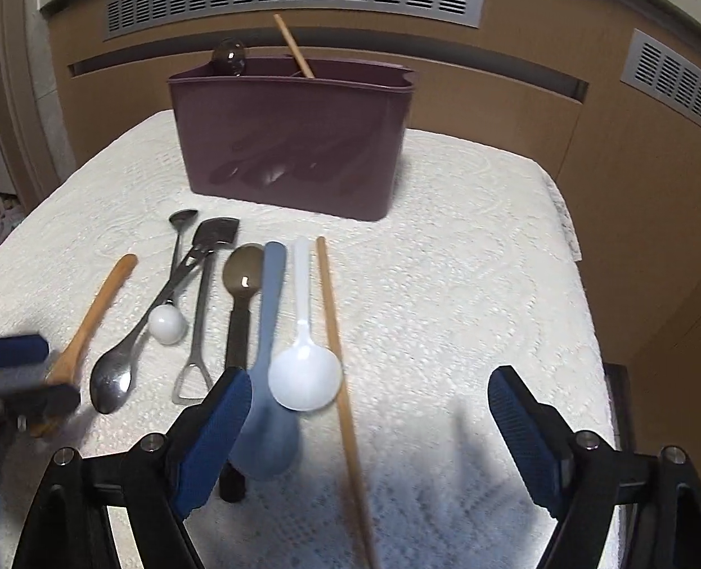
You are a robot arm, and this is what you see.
The distance from the camera to the spot at pixel (169, 123) is 395 millimetres.
The scene depth at the spot at pixel (237, 251) is 225 millimetres.
By my estimate, the spot at pixel (257, 123) is 214 millimetres from the camera.
